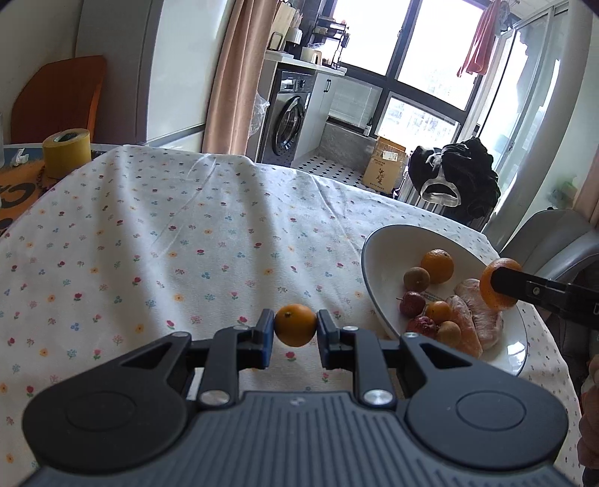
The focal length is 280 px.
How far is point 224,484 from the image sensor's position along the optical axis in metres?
0.034

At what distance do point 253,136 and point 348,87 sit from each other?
1526 mm

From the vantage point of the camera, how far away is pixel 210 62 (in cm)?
82.6

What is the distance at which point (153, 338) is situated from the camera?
15.8cm

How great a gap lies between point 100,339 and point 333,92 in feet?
8.766

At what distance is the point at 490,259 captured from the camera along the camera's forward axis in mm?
393

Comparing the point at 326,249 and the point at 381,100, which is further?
the point at 381,100

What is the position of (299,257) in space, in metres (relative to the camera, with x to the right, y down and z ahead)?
(0.003, 0.007, 0.271)

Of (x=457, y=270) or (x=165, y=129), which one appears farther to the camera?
(x=165, y=129)

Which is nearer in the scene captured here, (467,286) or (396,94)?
(467,286)

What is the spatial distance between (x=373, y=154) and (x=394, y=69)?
2.955ft

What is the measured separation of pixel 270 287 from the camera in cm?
22.7

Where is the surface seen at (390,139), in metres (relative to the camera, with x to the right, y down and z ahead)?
(0.924, -1.087, 2.483)

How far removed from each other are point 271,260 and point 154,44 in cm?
77.7

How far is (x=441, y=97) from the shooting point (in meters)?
2.040

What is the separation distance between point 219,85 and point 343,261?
0.965 metres

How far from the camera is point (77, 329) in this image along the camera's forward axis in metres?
0.145

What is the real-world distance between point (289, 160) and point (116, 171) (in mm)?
1826

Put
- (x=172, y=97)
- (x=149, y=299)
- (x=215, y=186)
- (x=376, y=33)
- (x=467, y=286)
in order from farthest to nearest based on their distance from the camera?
(x=376, y=33) → (x=172, y=97) → (x=215, y=186) → (x=467, y=286) → (x=149, y=299)

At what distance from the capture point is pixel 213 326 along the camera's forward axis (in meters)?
0.189

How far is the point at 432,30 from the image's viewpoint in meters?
1.696

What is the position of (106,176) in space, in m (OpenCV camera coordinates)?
(-0.242, -0.094, 0.286)

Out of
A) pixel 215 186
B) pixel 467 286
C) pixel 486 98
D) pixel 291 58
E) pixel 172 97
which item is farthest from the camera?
pixel 486 98
